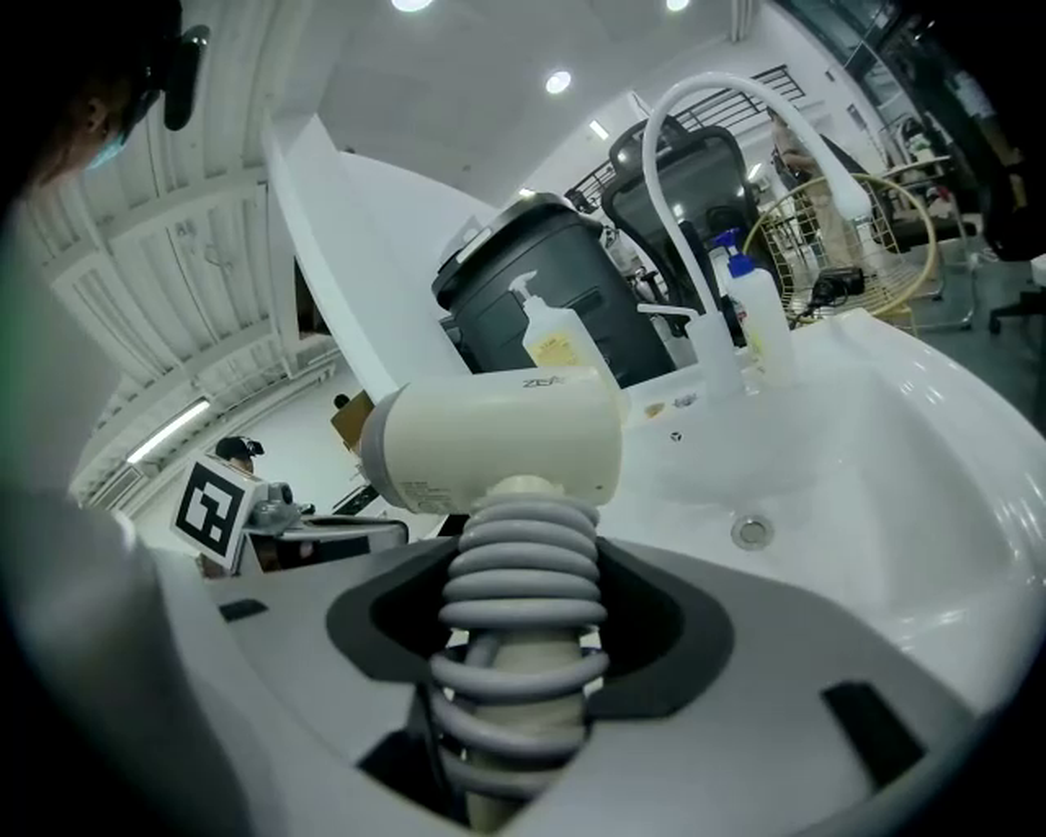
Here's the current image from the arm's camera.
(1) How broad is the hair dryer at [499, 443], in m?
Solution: 0.051 m
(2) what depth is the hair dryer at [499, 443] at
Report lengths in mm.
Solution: 105 mm
